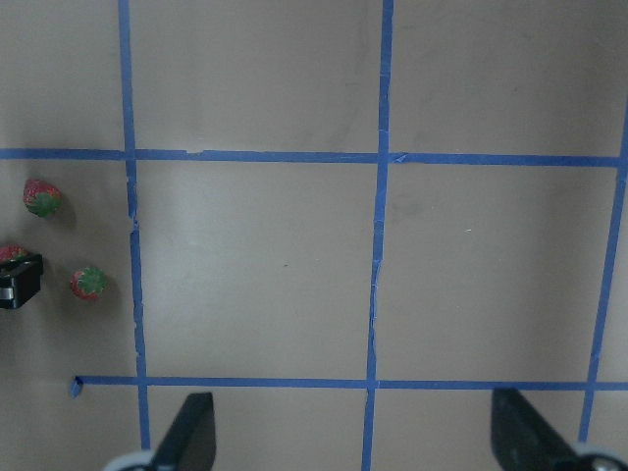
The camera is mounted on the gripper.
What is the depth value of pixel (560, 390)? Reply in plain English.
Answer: The camera sees pixel (560, 390) at a depth of 49.0cm.
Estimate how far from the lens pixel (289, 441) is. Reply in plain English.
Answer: The z-distance from the camera to pixel (289, 441) is 49.9cm.
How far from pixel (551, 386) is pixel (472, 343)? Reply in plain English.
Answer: Going straight from pixel (472, 343) to pixel (551, 386) covers 10.2cm.
